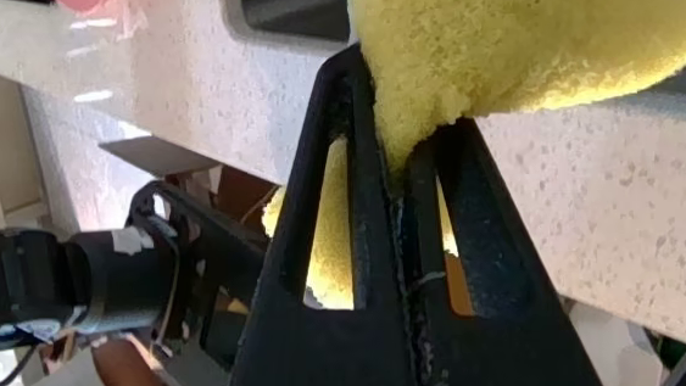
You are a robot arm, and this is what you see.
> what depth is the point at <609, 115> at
33.3 cm
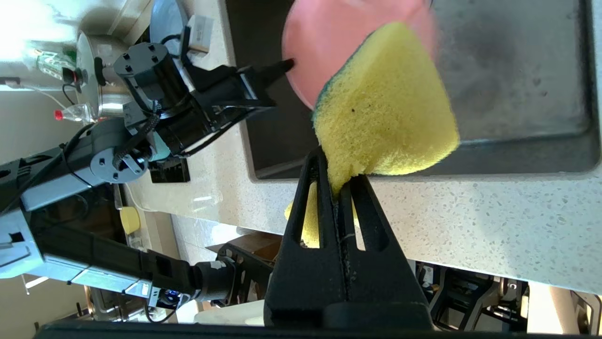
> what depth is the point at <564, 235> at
26.1 cm
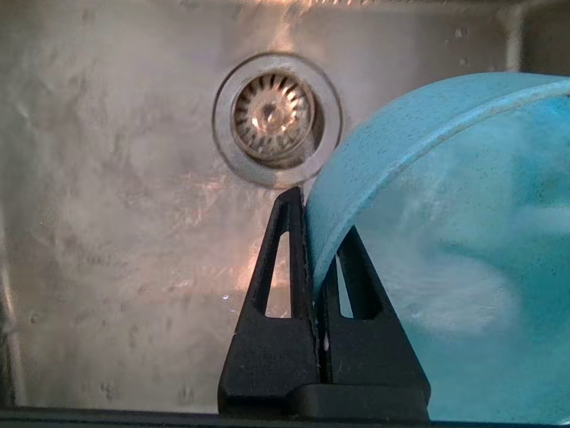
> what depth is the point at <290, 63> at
33.6 cm
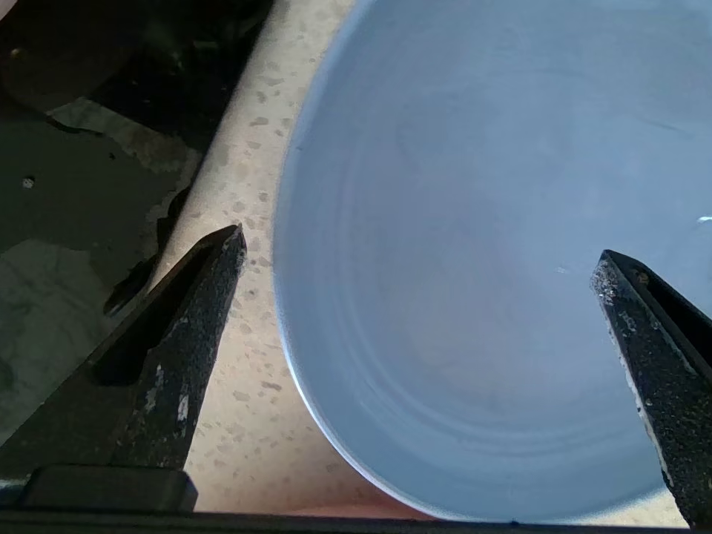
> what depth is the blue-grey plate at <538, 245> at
15.4 cm
